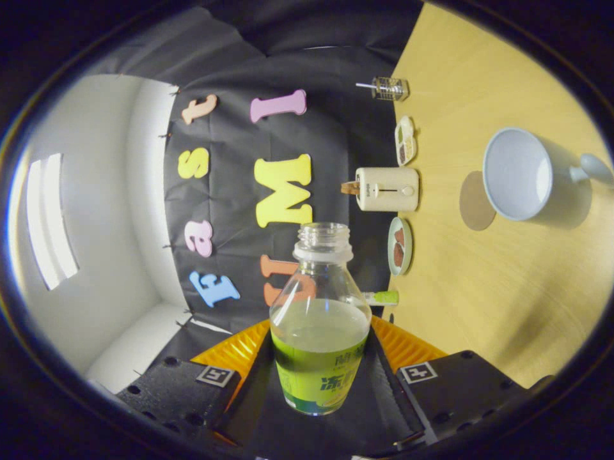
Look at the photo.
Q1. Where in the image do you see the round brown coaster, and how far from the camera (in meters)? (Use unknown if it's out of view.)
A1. (476, 201), 0.26 meters

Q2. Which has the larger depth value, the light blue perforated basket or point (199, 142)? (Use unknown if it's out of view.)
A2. unknown

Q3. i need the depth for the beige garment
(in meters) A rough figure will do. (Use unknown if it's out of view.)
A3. unknown

